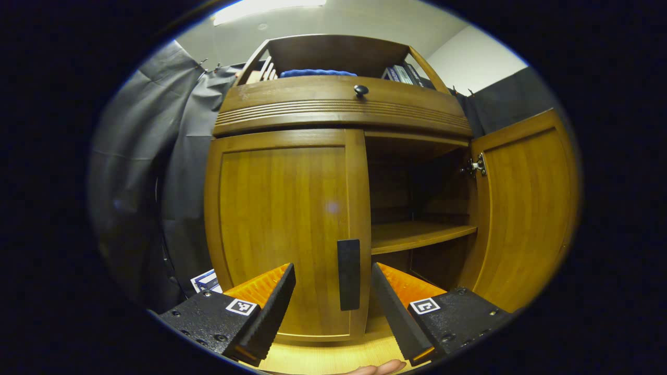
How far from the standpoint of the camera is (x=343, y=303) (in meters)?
0.187

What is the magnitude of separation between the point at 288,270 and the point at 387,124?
0.272m

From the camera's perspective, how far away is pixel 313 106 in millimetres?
243

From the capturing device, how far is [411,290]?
3.44 inches

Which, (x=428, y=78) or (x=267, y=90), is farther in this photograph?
(x=428, y=78)

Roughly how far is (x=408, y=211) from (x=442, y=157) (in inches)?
11.45

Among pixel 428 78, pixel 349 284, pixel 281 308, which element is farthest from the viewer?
pixel 428 78

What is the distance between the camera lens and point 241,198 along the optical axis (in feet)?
0.726

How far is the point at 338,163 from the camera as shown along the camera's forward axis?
0.237 m

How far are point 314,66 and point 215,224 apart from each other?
2.434 ft

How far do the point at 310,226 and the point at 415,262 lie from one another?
1.864ft

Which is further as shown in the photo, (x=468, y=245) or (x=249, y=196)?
(x=468, y=245)

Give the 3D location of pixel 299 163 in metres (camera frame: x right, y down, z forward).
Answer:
(-0.048, -0.044, 0.233)

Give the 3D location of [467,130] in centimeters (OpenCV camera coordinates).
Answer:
(30.2, -15.1, 25.9)

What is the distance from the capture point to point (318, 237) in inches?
8.84

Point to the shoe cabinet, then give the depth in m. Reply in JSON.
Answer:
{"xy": [339, 109], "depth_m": 0.244}

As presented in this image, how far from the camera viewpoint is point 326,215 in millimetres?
228

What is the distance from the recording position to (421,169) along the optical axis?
20.24 inches
